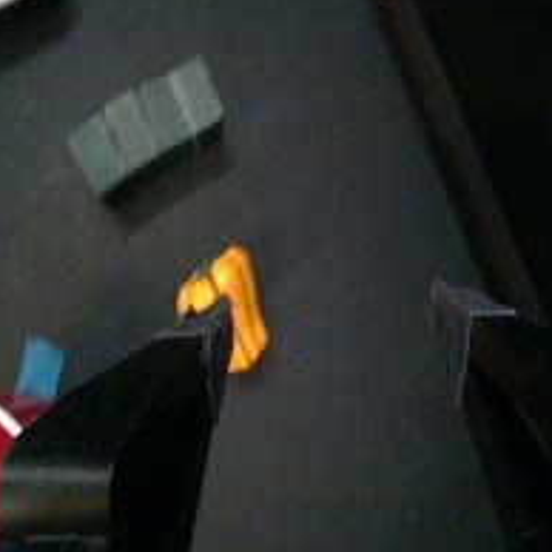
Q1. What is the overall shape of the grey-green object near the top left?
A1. A slightly curved row of blocks

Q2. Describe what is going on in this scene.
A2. Two dark gripper fingers reach over a dark surface. An orange toy that looks like a bell pepper sits partly behind the left finger, with a row of grey-green blocks further up. Part of a red, white and blue item shows at the left edge.

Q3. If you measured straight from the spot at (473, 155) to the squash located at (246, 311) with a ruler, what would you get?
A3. 7.7 inches

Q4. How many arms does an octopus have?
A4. An octopus has eight arms.

